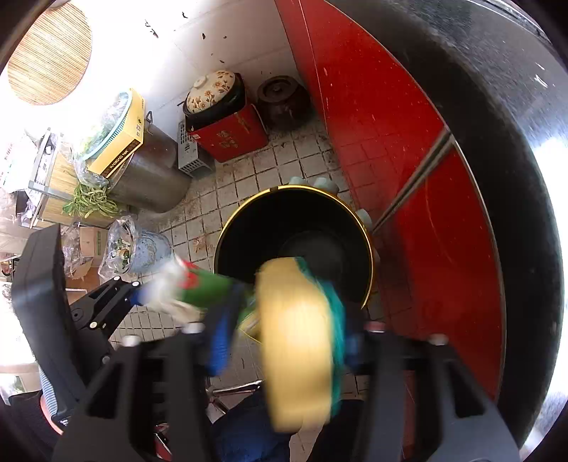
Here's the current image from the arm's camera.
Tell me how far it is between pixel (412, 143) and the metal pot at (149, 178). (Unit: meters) about 0.928 meters
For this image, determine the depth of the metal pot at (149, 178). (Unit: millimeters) about 766 millimeters
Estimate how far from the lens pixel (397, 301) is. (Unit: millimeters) about 406 millimeters
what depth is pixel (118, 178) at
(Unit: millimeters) about 634 millimeters
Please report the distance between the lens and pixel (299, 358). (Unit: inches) about 3.0 inches
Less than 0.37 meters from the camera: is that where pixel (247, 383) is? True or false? false
